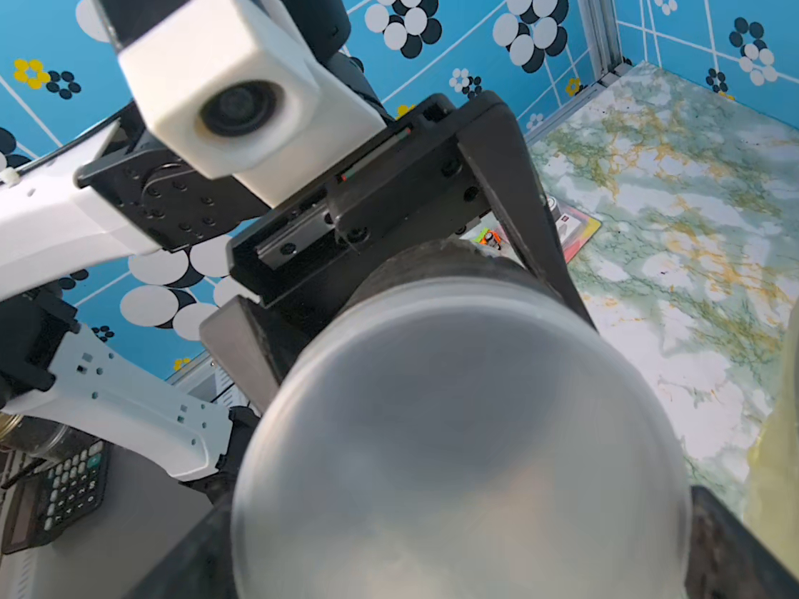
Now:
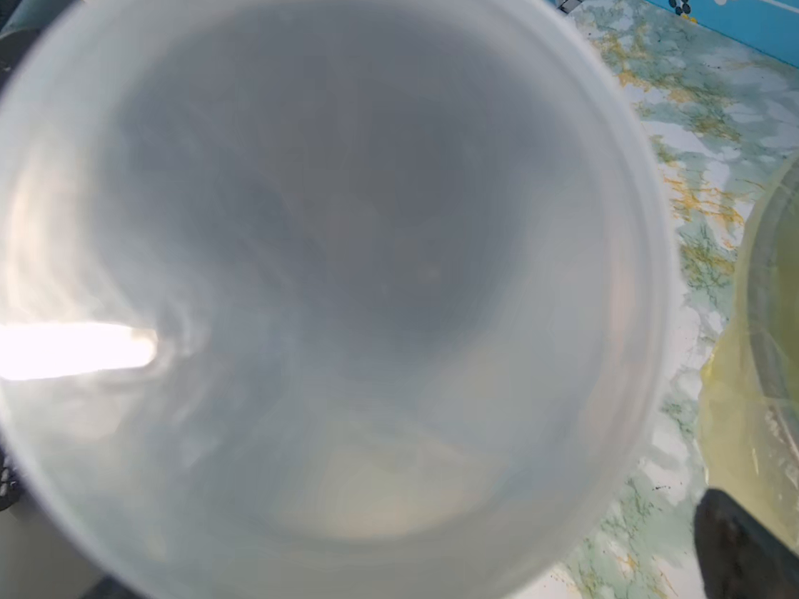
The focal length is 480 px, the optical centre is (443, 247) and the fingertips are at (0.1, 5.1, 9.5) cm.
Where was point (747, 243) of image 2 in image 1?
[793, 333]
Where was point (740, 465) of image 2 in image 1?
[792, 556]
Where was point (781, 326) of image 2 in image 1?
out of view
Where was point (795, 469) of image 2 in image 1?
out of view
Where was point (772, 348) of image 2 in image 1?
out of view
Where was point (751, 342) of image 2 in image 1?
out of view
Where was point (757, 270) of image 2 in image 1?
out of view
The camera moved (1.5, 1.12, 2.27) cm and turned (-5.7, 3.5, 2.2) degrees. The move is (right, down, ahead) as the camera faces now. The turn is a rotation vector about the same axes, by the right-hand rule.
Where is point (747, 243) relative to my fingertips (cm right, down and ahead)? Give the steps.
In image 1: (793, 333)
Lens distortion: small, but non-square pixels can throw off triangulation
Depth by eye: about 21.9 cm
Right of the camera = (x - centre x) * depth / focal length = (747 - 443) * 21.9 / 480 = 13.9 cm
Down from the camera = (y - centre y) * depth / focal length = (243 - 247) * 21.9 / 480 = -0.2 cm
Offset = (right, down, depth) - fingertips = (13.9, -0.2, 21.9) - (0.1, 5.1, 9.5) = (13.8, -5.3, 12.4) cm
Would closing now pinch that exact spot? no
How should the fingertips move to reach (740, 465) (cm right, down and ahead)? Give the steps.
In image 1: (792, 556)
Lens distortion: small
Corrected for the turn = (792, 556) rotated by (5.7, -3.5, -2.2) degrees = (742, 470)
Parallax in y = 470 - 465 = 5 px, too small to triangulate
Depth by eye: about 19.0 cm
Right of the camera: about 11.7 cm
Down from the camera: about 8.1 cm
Offset = (right, down, depth) - fingertips = (11.7, 8.1, 19.0) - (0.1, 5.1, 9.5) = (11.6, 3.0, 9.5) cm
Would closing now pinch that exact spot? no
